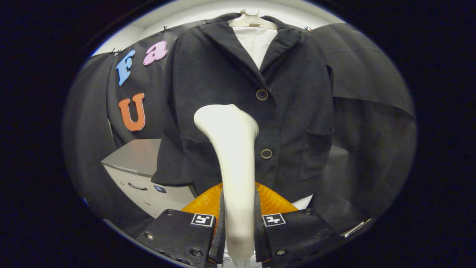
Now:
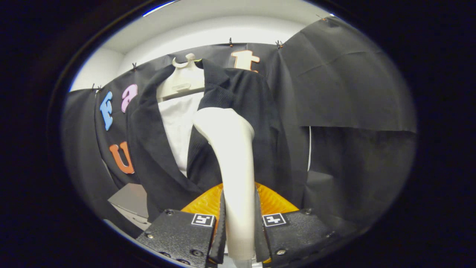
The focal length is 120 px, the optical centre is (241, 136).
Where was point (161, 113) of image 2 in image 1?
[235, 31]
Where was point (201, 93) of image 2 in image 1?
[274, 30]
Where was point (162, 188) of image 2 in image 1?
[212, 95]
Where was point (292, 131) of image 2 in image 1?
hidden
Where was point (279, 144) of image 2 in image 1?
[330, 80]
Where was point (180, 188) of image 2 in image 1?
[243, 93]
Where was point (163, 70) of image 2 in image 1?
[231, 13]
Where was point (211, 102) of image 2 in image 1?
[286, 34]
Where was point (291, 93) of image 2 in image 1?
hidden
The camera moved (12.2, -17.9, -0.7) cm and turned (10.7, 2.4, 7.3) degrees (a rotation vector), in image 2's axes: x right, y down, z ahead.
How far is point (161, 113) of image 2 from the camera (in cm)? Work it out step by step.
Match in image 1: (235, 31)
Lens distortion: too large to triangulate
Depth by eye ≈ 21.8 cm
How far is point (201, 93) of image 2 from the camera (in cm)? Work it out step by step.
Match in image 1: (274, 30)
Lens distortion: too large to triangulate
Depth by eye ≈ 23.3 cm
